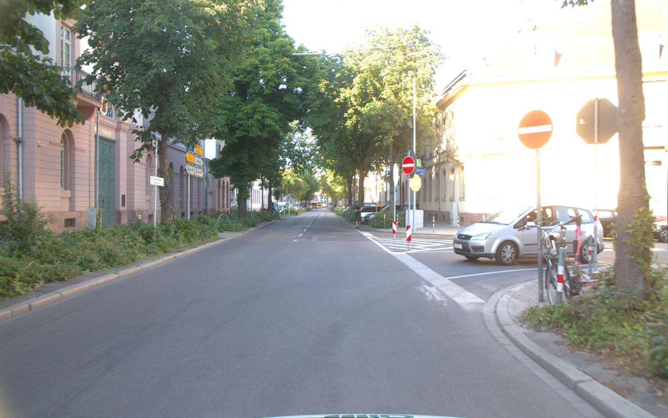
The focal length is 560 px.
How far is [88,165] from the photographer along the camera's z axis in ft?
84.6

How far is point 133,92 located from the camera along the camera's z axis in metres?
18.1

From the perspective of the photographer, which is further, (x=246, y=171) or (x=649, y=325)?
(x=246, y=171)

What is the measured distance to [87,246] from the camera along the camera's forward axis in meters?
13.3

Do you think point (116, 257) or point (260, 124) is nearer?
point (116, 257)

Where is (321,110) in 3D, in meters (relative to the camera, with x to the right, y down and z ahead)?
(-1.15, -5.78, 36.06)

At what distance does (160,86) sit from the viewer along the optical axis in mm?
20756

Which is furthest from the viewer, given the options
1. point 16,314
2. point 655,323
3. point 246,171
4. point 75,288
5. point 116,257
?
point 246,171

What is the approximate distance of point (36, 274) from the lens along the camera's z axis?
9.91m

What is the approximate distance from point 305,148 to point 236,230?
31.9m

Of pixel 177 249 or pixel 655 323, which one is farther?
pixel 177 249

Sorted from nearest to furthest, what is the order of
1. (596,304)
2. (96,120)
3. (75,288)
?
(596,304) → (75,288) → (96,120)

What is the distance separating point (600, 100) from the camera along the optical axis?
103ft

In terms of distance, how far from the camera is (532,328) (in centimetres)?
692

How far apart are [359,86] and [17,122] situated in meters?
18.8

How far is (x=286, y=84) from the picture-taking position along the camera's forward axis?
1392 inches

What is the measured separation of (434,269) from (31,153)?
1624cm

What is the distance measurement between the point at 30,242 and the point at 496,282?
1063 cm

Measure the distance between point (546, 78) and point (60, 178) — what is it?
25.8 meters

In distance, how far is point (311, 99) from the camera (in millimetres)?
35060

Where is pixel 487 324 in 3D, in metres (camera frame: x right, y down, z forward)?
(1.88, 1.44, 7.14)

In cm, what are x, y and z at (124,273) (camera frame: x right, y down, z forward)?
(-488, 146, 1271)

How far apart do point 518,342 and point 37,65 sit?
28.7ft
